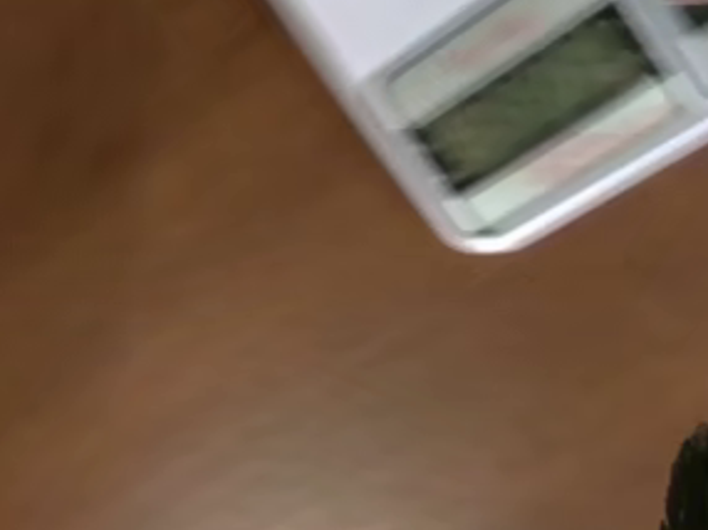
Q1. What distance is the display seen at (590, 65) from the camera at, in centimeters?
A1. 20.9 cm

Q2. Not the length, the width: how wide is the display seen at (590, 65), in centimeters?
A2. 2.1 cm

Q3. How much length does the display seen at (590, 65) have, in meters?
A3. 0.061 m

